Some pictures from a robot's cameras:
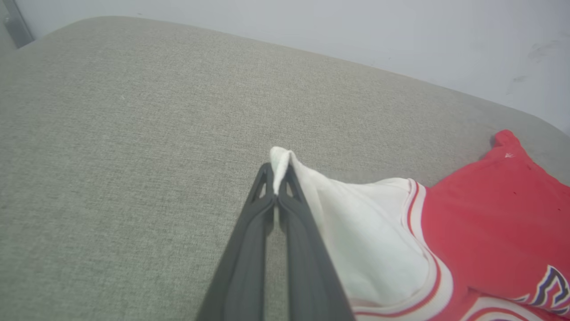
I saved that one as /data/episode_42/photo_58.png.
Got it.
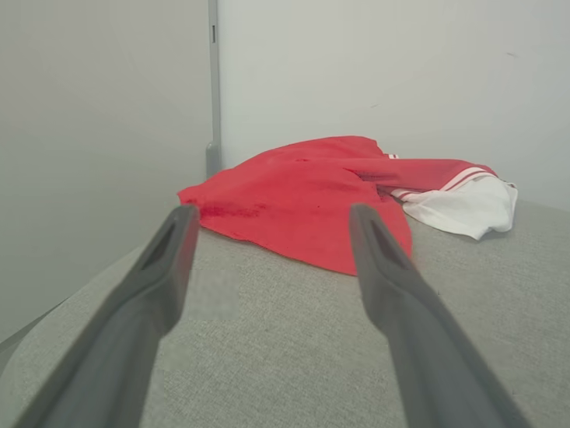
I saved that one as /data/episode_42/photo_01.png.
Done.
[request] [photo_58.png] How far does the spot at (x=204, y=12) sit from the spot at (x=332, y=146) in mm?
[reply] The distance from the spot at (x=332, y=146) to the spot at (x=204, y=12) is 526mm.
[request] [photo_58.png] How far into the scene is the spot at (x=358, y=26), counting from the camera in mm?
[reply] From where the picture was taken, the spot at (x=358, y=26) is about 552mm away.
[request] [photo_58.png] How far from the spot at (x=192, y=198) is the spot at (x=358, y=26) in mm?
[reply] The Euclidean distance from the spot at (x=358, y=26) to the spot at (x=192, y=198) measures 592mm.
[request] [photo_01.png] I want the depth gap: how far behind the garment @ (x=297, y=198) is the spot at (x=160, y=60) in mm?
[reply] The distance from the camera to the spot at (x=160, y=60) exceeds that to the garment @ (x=297, y=198) by 323mm.
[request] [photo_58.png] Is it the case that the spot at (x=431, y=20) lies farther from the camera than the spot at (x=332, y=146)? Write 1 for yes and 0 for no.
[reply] 1
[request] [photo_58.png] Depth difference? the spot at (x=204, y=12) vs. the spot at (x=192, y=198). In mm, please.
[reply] Depth-wise, the spot at (x=204, y=12) exceeds the spot at (x=192, y=198) by 371mm.
